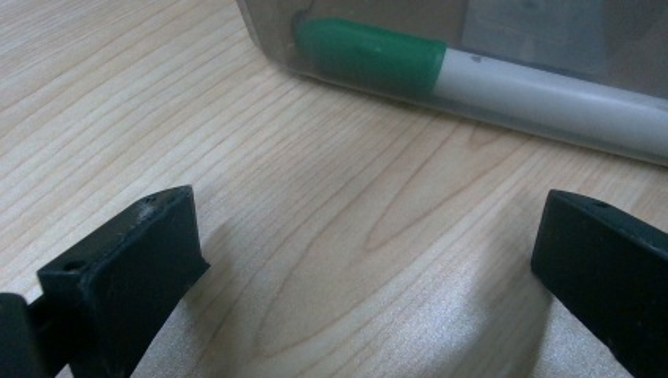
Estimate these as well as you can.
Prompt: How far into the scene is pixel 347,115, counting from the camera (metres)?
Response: 0.120 m, roughly.

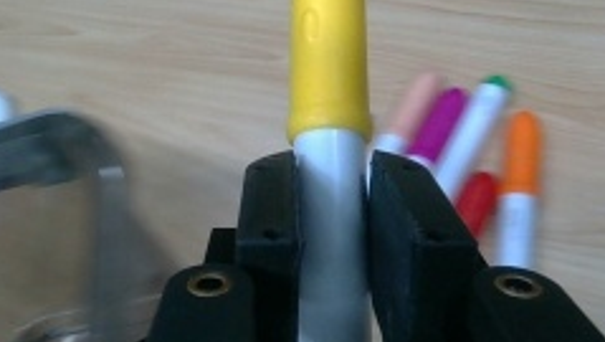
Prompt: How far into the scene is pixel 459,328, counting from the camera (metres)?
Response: 0.077 m, roughly.

